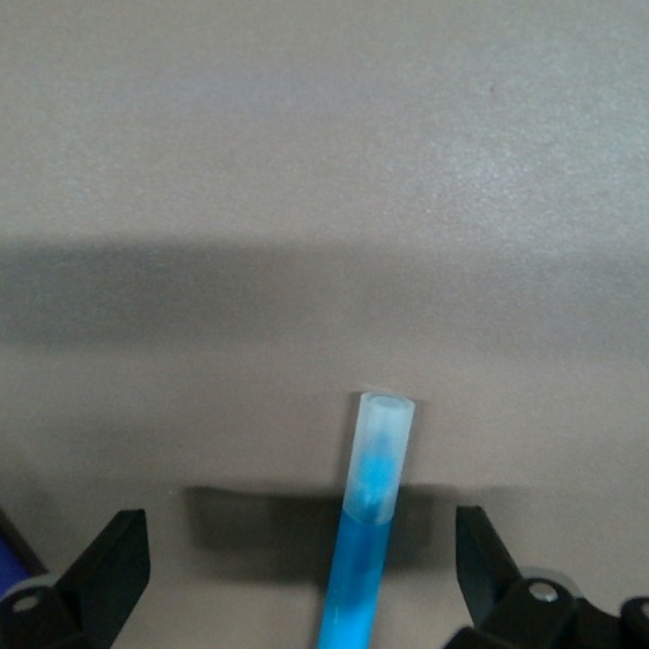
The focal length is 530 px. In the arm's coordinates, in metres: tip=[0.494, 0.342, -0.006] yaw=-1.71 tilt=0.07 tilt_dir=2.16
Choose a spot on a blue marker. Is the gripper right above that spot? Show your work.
Blue marker: at (369, 540)
Where the gripper would land: (302, 517)
Error right in the image ≈ 0.021 m
Error up in the image ≈ -0.001 m
Image right, in the arm's axes = (cos(yaw), sin(yaw)) = (cos(-1.71), sin(-1.71)) = (-0.139, -0.990)
Image up, in the arm's axes = (-sin(yaw), cos(yaw)) = (0.990, -0.139)
Move = error right * image right + error up * image up = 0.021 * (-0.139, -0.990) + (-0.001) * (0.990, -0.139) = (-0.004, -0.021) m
New position = tip + move = (0.494, 0.342) + (-0.004, -0.021) = (0.490, 0.321) m
Length of the move = sqrt((-0.004)^2 + (-0.021)^2) = 0.021 m
Lined up (within 0.02 m)? 0.021 >= 0.02, so no
